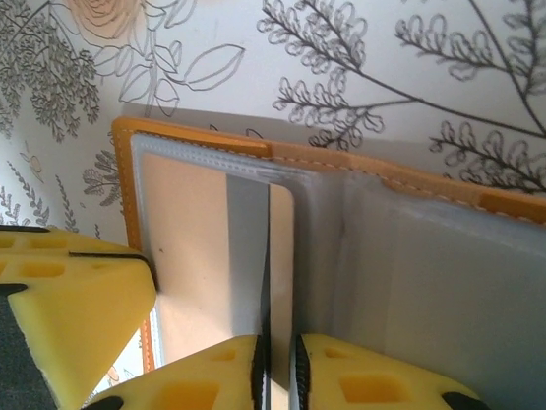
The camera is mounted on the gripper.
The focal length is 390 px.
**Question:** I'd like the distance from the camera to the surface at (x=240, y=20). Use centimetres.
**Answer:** 8.4 cm.

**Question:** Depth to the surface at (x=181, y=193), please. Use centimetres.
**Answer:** 10.3 cm.

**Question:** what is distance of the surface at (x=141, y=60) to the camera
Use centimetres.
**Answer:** 10.6 cm.

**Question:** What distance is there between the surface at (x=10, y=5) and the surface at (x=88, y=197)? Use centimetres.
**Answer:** 7.3 cm.

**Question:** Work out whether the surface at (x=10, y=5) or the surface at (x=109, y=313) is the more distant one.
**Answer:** The surface at (x=10, y=5).

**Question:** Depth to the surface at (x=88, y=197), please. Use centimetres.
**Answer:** 14.5 cm.

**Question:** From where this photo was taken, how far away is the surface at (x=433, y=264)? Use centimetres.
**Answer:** 6.6 cm.

